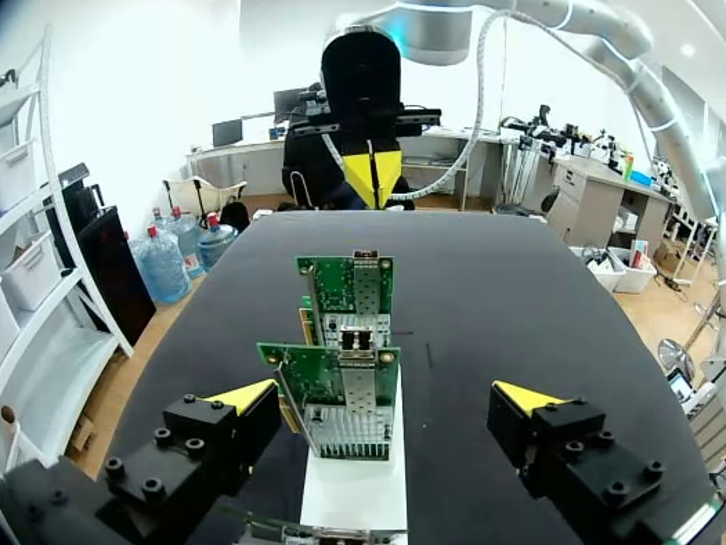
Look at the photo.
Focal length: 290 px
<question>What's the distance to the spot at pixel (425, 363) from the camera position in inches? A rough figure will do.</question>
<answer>12 in</answer>
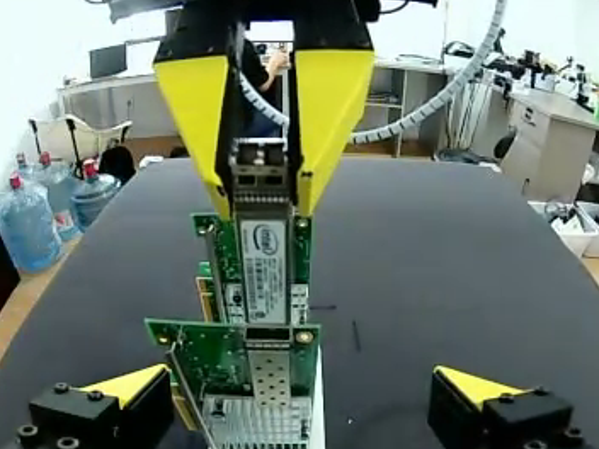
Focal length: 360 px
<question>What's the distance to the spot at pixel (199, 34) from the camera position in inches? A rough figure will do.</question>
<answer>5 in</answer>
